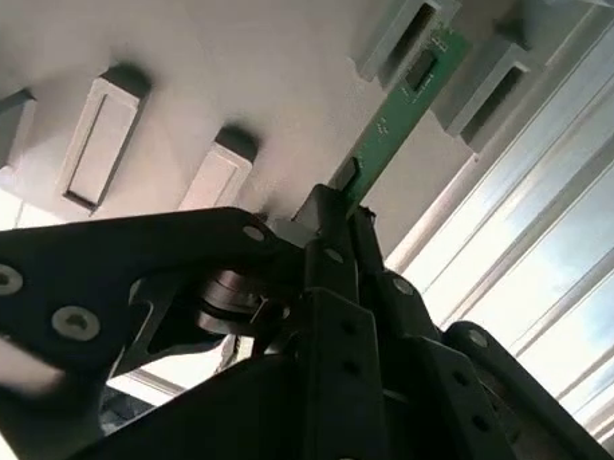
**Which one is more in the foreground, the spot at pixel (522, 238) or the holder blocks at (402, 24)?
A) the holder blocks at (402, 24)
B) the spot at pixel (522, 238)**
A

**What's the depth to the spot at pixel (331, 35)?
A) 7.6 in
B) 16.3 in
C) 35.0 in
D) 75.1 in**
A

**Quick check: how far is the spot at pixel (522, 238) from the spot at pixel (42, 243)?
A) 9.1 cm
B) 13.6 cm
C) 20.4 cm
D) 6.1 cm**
C

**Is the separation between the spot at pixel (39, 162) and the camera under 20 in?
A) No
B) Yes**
B

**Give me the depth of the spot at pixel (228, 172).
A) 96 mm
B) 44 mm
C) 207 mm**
C

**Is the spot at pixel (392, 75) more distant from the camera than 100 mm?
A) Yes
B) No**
A

